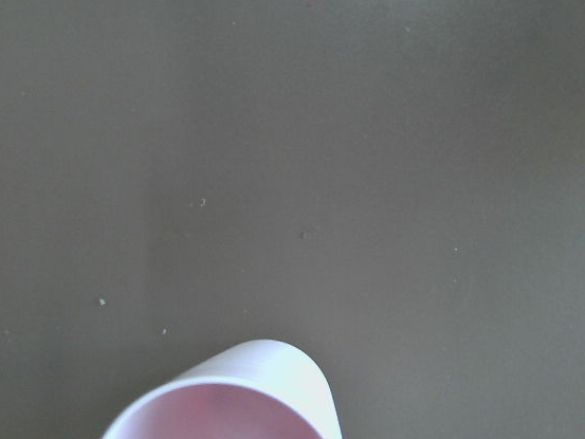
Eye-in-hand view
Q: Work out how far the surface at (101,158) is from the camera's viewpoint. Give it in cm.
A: 22.8 centimetres
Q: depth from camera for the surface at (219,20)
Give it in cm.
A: 22.2 centimetres
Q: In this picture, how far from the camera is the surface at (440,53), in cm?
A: 21.4 centimetres
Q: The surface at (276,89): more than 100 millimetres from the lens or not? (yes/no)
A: yes
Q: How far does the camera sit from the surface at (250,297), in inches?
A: 8.8 inches
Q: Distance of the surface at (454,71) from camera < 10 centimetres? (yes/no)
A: no
